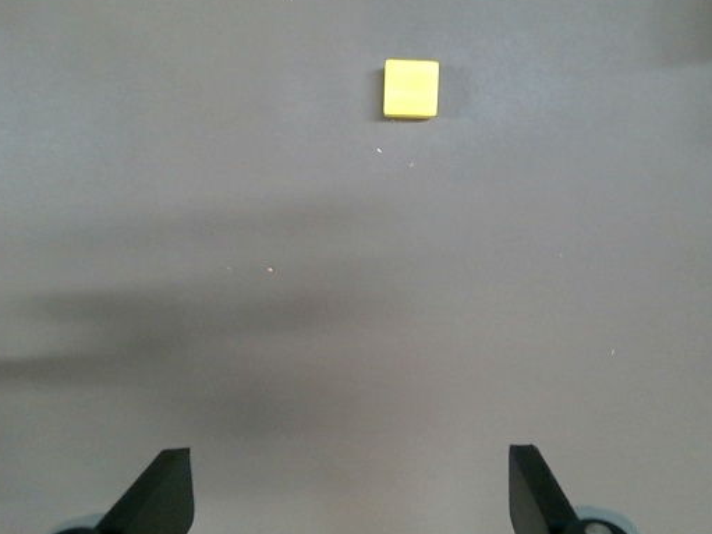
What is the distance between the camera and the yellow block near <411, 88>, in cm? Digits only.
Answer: 49.5
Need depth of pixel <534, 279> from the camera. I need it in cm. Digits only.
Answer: 57.8
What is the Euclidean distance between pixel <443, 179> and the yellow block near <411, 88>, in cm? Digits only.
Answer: 10.6
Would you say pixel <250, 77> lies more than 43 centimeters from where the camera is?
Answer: yes
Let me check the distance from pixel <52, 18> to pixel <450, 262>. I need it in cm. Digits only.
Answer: 47.4
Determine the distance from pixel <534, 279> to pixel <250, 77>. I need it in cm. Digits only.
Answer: 36.6
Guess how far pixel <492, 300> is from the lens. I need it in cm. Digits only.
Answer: 58.6
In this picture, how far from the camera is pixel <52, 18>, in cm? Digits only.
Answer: 54.7
